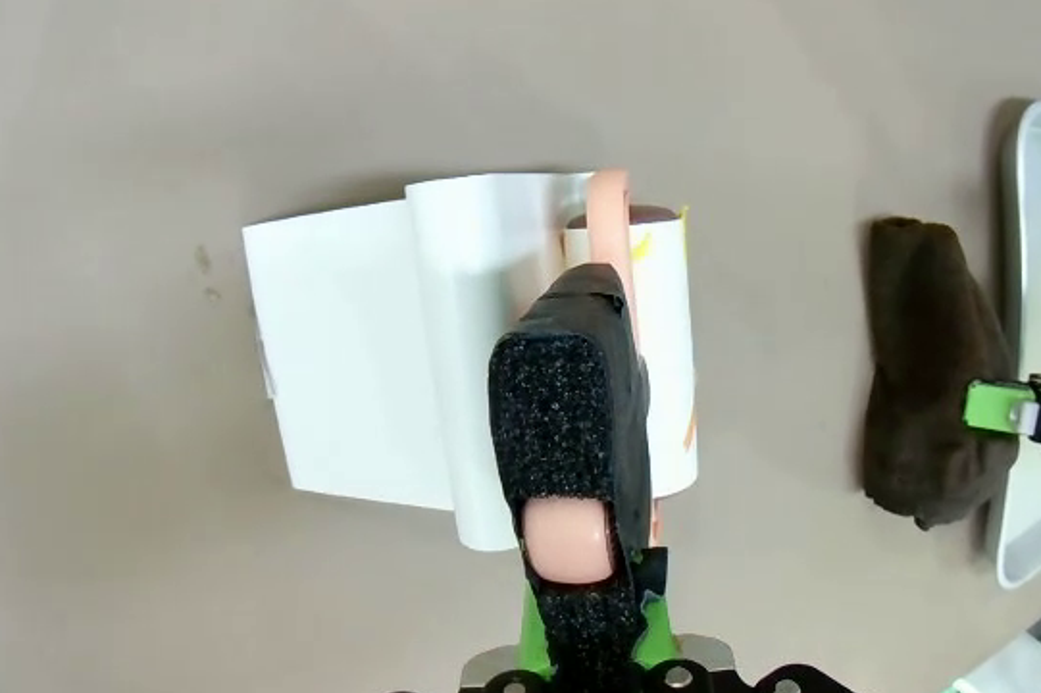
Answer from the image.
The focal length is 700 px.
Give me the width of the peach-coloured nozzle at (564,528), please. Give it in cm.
about 1.2 cm
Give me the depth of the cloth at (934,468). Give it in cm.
about 33.6 cm
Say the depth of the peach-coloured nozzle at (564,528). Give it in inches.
about 4.1 in
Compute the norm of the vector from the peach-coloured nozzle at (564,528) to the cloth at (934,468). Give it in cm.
about 31.8 cm
